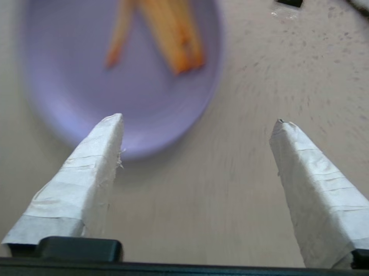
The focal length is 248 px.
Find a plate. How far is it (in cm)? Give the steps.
Pixel: (89, 84)
Edge pixels: (25, 80), (218, 80)
Size in the image = 218 - 25 = 193 px
True size ≈ 20.2 cm
Depth = focal length × true size / size in the image = 248 × 20.2 / 193 = 26.0 cm
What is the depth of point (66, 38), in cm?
26.8
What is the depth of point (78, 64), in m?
0.274
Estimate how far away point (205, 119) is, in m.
0.249
